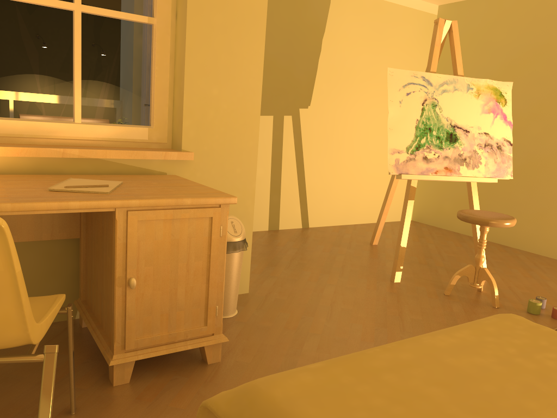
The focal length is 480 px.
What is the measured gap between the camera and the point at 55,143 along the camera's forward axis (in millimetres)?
2314

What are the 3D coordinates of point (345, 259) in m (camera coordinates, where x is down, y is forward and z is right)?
(0.40, 3.81, 0.53)

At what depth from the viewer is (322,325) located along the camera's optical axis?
2523 millimetres

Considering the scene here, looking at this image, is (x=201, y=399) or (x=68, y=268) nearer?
(x=201, y=399)

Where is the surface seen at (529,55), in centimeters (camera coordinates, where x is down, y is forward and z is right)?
(-141, 445, 232)

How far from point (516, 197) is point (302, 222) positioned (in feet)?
6.76

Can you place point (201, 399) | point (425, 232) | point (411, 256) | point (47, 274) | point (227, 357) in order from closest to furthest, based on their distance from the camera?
point (201, 399), point (227, 357), point (47, 274), point (411, 256), point (425, 232)

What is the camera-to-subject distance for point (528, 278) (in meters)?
3.64

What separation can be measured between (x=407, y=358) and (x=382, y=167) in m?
4.13

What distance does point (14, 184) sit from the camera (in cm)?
184

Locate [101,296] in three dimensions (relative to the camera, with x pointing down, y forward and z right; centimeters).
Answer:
(37, 201, -74)

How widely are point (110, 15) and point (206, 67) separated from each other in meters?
0.52

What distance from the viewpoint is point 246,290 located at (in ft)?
9.52

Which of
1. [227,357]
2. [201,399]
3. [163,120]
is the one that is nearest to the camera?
[201,399]

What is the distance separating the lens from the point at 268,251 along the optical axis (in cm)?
388

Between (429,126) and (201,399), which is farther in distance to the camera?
(429,126)

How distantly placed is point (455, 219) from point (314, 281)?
2602 millimetres

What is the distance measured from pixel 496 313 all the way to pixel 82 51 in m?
2.69

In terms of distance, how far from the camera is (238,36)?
2.56 metres

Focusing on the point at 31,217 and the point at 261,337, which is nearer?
the point at 31,217

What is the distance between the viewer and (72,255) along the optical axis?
2311 mm

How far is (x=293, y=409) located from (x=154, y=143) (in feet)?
6.11

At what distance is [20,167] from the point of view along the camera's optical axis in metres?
2.12
